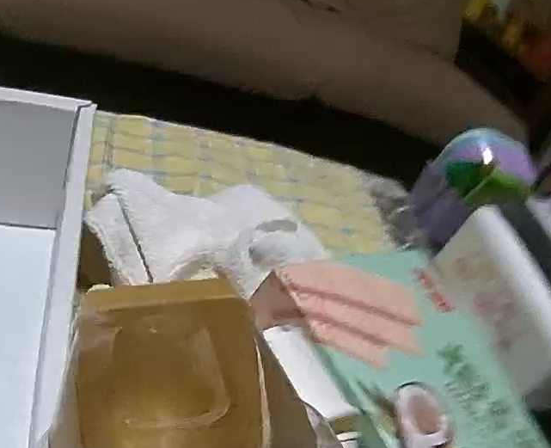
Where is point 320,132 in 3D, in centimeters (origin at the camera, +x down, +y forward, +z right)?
(-19.2, 110.3, 9.5)

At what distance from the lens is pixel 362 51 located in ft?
3.800

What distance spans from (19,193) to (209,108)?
28.19 inches

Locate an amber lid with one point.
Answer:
(168,403)

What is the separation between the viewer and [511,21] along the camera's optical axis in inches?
71.33

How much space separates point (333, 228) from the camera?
19.44 inches

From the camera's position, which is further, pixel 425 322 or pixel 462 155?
pixel 462 155

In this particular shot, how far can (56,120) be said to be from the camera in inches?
11.70

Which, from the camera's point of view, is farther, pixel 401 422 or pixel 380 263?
pixel 380 263

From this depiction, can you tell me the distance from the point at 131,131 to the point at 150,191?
188mm

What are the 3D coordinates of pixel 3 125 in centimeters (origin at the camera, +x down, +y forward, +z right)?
(-6.7, 29.0, -16.1)

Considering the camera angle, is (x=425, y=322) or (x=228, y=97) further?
(x=228, y=97)

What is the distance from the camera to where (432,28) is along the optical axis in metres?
1.506

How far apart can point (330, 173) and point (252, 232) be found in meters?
0.305

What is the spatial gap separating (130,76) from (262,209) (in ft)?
2.077

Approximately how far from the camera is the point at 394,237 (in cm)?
53.2

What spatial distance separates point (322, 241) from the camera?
47.1 cm

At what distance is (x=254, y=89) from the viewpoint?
100.7cm
